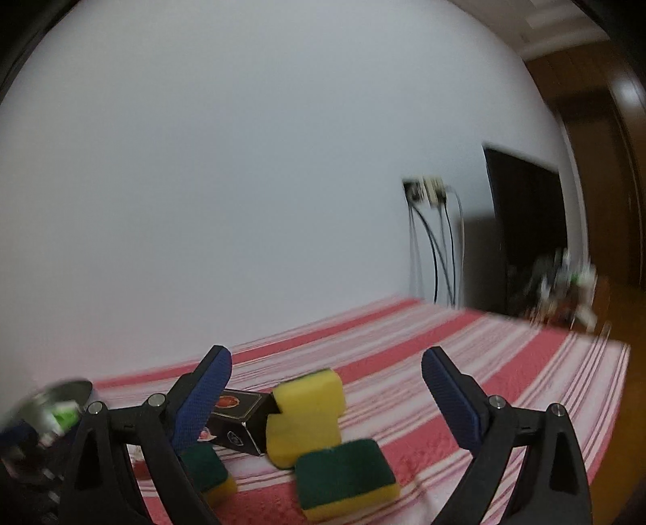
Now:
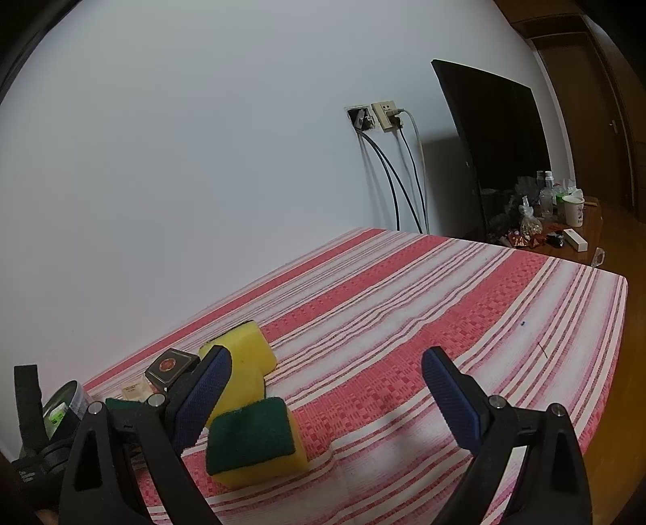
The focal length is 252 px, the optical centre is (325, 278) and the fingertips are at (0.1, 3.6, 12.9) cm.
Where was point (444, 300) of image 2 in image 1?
[489, 366]
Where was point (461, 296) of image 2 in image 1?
[503, 364]
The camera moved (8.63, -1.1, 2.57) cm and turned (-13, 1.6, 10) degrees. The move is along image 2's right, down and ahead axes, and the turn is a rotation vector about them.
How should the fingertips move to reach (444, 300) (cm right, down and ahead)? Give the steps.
Match in image 1: (489, 366)
Lens distortion: too large to triangulate
Depth ≈ 26.1 cm
Right of the camera ≈ 13.4 cm
Down from the camera ≈ 2.4 cm
Offset = (right, down, depth) − fingertips = (13.4, 2.4, 26.1) − (0.1, 3.6, 12.9) = (13.3, -1.2, 13.2) cm
Is that point where the fingertips would close? no
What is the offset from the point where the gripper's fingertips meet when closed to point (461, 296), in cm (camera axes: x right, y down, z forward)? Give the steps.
Match in image 1: (503, 364)
Lens distortion: too large to triangulate
Depth ≈ 25.3 cm
Right of the camera ≈ 15.3 cm
Down from the camera ≈ 2.0 cm
Offset = (right, down, depth) − fingertips = (15.3, 2.0, 25.3) − (0.1, 3.6, 12.9) = (15.2, -1.6, 12.4) cm
Is that point where the fingertips would close? no
